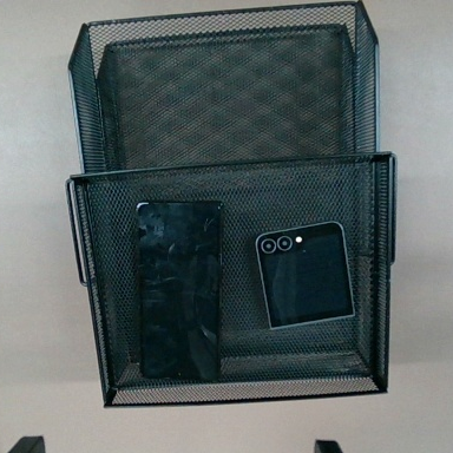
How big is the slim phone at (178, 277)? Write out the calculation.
Physical size ~ 15.2 cm
Opposite edges: (178, 203), (178, 378)
Size in the image = 378 - 203 = 175 px
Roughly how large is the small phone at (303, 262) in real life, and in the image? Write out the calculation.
Physical size ~ 7.9 cm
Opposite edges: (298, 228), (313, 321)
Size in the image = sqrt((313 - 298)**2 + (321 - 228)**2) = 94 px
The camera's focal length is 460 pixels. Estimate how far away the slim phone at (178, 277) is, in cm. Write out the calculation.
Distance = focal length * physical size / size in the image = 460 * 15.2 / 175 = 40.0 cm
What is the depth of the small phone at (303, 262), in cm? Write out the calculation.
Distance = focal length * physical size / size in the image = 460 * 7.9 / 94 = 38.7 cm
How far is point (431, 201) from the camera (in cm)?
50.3
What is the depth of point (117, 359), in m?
0.43
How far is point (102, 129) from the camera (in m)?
0.43
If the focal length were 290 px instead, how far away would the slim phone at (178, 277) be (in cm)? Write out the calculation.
Distance = focal length * physical size / size in the image = 290 * 15.2 / 175 = 25.2 cm
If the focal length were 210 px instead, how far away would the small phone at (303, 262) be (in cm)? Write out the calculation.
Distance = focal length * physical size / size in the image = 210 * 7.9 / 94 = 17.6 cm
